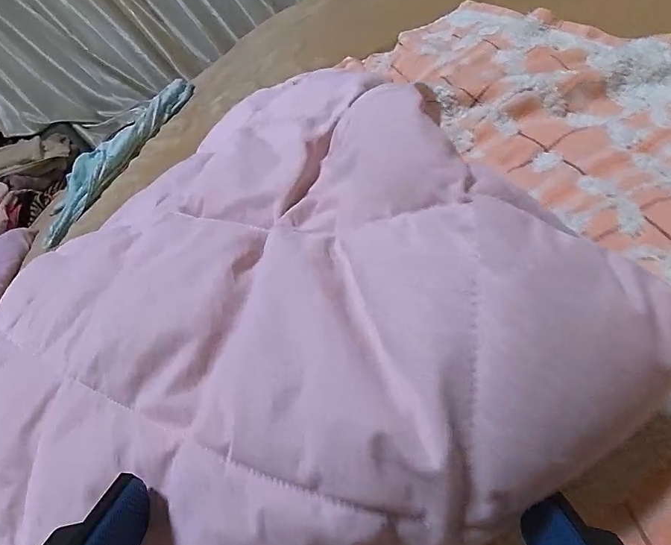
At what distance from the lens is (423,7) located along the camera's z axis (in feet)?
1.823

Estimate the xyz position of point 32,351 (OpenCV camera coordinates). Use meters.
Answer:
(-0.111, 0.024, 0.140)

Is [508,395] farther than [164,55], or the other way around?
[164,55]

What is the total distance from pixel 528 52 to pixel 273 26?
108.3 centimetres

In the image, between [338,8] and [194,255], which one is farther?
[338,8]

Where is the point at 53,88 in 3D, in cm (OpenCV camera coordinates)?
(-154.5, -110.8, 207.1)

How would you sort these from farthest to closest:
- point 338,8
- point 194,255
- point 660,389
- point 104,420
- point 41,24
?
point 41,24
point 338,8
point 194,255
point 104,420
point 660,389

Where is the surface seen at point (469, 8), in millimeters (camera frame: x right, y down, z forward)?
(150, -312, 451)

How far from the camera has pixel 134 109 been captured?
7.435 feet

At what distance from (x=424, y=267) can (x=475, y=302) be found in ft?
0.049

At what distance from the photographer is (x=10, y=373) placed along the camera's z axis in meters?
0.139

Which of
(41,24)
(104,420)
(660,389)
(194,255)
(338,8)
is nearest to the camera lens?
(660,389)

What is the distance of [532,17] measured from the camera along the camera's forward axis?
345 millimetres

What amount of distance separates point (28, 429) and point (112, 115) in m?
2.629

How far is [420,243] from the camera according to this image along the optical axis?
0.104m

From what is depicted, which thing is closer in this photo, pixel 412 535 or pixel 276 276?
pixel 412 535

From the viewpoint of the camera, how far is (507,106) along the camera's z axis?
0.847 ft

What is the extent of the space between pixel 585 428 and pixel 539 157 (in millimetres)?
181

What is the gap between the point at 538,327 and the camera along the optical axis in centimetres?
8.3

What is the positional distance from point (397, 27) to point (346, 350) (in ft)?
1.841

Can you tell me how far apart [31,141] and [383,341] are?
8.200 ft

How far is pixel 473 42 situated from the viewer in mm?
371

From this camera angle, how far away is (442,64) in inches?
14.25
